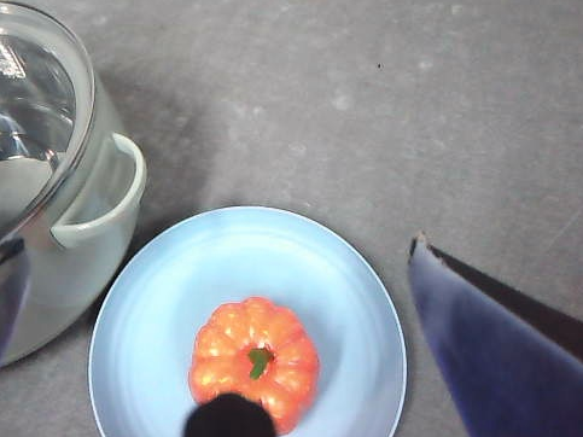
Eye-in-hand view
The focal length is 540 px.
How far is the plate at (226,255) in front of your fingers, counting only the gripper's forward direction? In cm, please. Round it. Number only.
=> 23
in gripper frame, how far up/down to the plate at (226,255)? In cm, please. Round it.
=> down: 15
